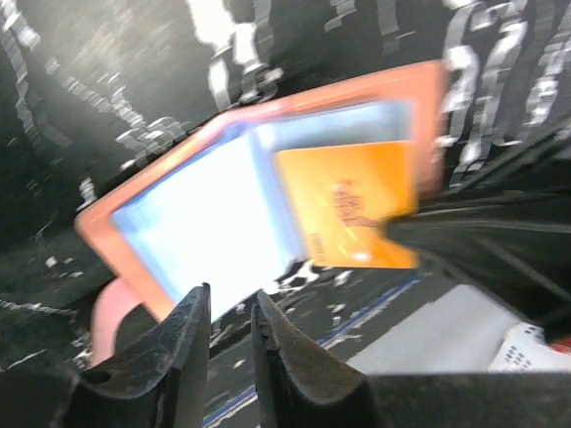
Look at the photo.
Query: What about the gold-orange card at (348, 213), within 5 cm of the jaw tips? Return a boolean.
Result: false
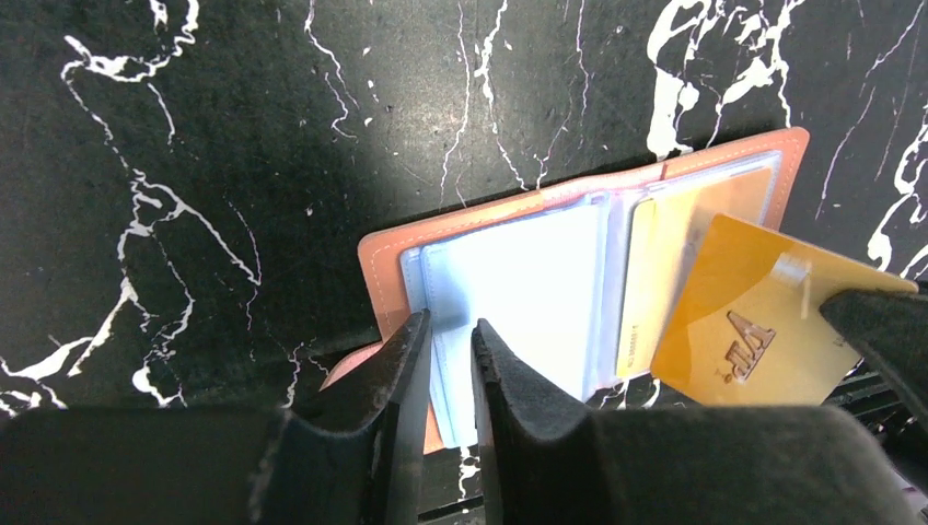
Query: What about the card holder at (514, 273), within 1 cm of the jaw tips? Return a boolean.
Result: false
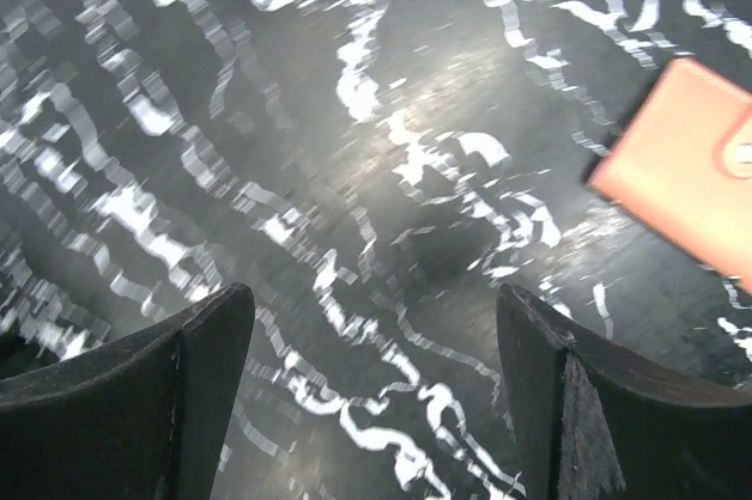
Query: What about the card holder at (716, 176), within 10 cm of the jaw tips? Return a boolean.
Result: false
